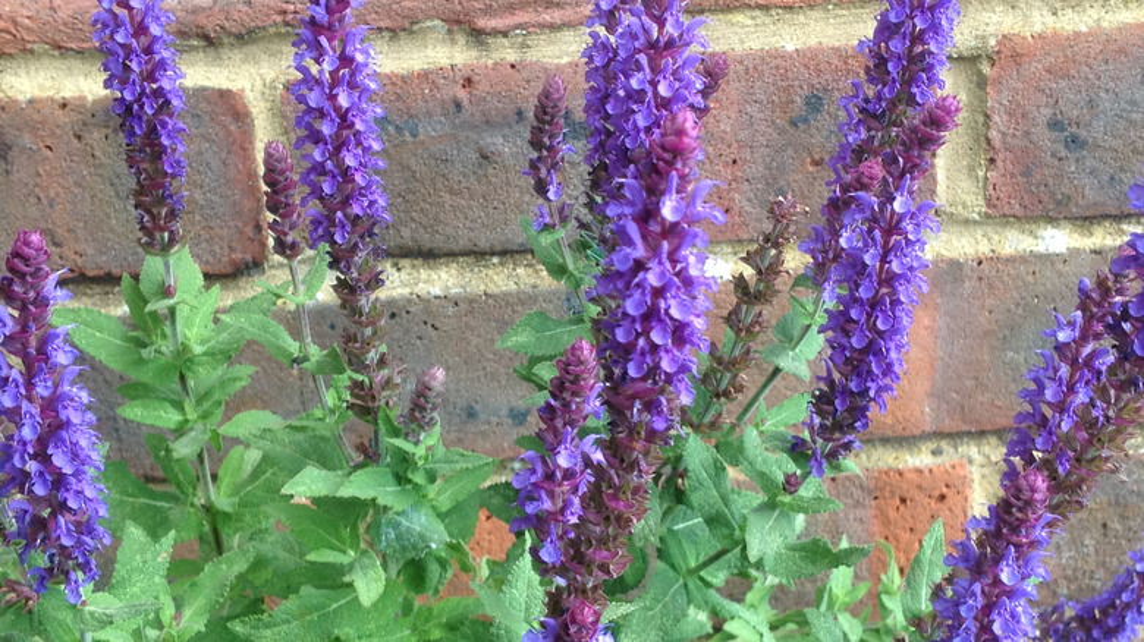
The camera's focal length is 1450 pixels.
A straight line from the green leaf near (113, 345) to the plant stem near (189, 396) would be 0.027 metres long.
